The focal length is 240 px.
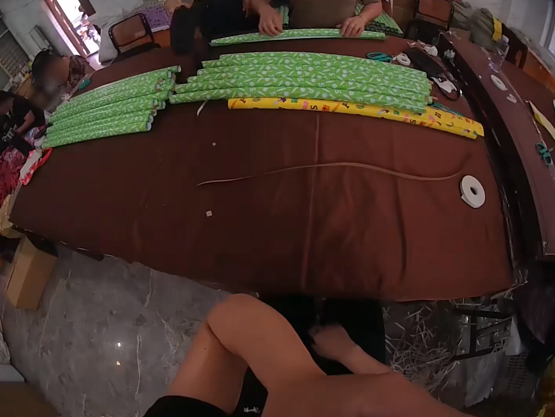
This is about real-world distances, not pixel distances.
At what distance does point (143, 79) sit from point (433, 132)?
0.893 meters

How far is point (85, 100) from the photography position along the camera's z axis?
64.8 cm

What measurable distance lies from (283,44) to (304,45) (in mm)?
86

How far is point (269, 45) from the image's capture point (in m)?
0.803

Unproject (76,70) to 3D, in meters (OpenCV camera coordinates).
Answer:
(-1.437, -1.047, 1.082)

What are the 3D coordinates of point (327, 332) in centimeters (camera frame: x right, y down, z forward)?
(11.8, 27.6, 48.4)

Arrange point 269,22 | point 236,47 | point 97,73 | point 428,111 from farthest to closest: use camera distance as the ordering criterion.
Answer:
1. point 97,73
2. point 236,47
3. point 269,22
4. point 428,111

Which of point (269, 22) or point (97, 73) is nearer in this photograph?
point (269, 22)

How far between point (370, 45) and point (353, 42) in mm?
69

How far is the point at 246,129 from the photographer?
0.571m

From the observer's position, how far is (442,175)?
0.471 meters

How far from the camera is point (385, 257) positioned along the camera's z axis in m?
0.408

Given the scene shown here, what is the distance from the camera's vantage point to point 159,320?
1.115 meters

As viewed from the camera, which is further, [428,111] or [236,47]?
[236,47]

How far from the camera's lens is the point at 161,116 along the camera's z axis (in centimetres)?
63.6

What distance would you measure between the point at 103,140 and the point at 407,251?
906mm

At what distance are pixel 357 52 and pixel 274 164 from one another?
0.664 m

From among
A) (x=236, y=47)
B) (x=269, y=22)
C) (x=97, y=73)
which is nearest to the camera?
(x=269, y=22)

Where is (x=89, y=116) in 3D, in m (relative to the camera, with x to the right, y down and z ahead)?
(-0.670, -0.346, 0.633)

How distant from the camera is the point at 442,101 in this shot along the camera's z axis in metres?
0.577

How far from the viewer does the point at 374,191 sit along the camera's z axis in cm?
46.4

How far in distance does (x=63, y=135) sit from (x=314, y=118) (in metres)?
0.966

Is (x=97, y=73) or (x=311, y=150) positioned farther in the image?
(x=97, y=73)
